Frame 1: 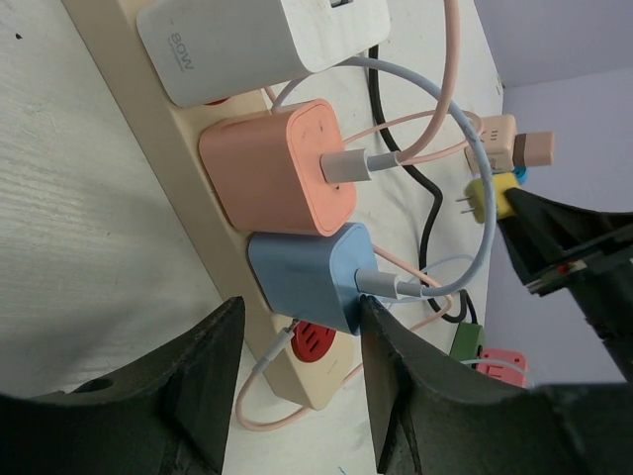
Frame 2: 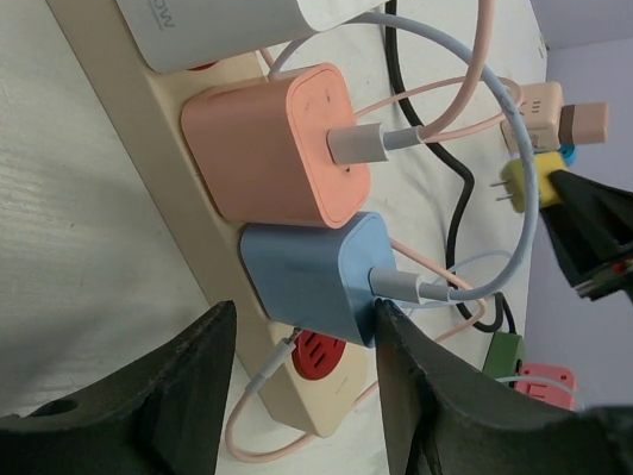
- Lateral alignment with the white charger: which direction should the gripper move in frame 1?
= left
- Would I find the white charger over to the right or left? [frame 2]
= left
